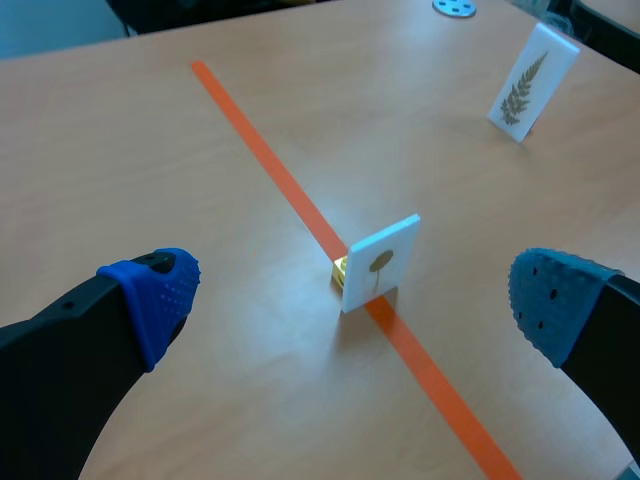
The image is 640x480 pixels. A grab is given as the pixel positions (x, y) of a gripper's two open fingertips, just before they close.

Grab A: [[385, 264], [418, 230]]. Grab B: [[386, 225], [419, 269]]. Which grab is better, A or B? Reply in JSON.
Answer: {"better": "B", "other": "finger_hits_object"}

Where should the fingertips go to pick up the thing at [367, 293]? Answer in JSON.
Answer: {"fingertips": [[357, 235], [404, 282]]}

